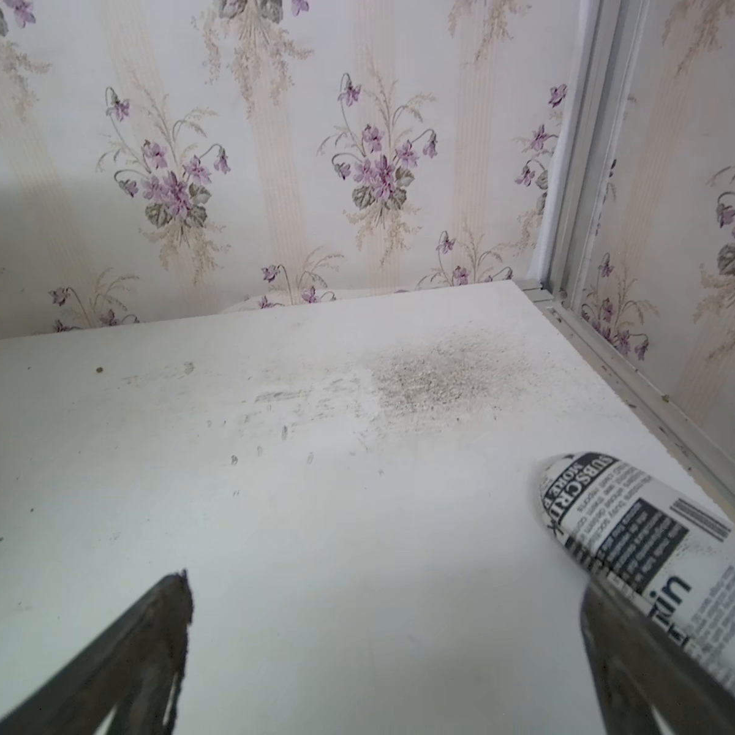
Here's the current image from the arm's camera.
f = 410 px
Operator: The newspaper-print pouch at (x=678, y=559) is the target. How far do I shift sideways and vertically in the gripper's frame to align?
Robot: right: 5.4 inches, down: 2.8 inches
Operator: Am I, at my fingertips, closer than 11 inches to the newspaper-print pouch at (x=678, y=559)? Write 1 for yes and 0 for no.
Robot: 1
